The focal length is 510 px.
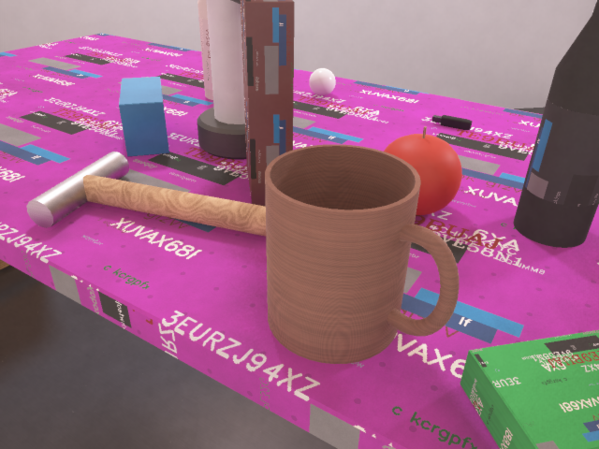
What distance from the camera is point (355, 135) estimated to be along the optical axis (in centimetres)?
64.0

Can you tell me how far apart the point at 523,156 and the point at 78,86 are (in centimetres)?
65.4

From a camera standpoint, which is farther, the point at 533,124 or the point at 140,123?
the point at 533,124

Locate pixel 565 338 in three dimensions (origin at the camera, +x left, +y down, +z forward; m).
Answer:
(-0.154, 0.066, 0.295)

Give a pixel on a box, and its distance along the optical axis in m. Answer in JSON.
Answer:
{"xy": [143, 116], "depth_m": 0.552}

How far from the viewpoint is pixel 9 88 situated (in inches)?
30.73

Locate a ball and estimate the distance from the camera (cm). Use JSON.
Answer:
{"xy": [322, 81], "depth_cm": 74.9}

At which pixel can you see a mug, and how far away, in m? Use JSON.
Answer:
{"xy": [346, 253], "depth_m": 0.270}

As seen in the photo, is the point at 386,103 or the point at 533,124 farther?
the point at 386,103

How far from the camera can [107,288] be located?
14.63 inches

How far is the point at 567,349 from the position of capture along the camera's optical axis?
28.7cm

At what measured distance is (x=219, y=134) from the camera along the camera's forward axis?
55.4cm

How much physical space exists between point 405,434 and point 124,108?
0.434 m

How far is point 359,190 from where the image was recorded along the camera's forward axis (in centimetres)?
34.4

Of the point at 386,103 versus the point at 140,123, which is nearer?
the point at 140,123

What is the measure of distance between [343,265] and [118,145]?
1.370 feet

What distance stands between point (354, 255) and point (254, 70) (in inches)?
8.30

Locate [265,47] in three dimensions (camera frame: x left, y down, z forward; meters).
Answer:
(0.027, -0.141, 0.405)

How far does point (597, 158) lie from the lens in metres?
0.386

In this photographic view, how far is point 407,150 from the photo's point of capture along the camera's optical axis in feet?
1.428
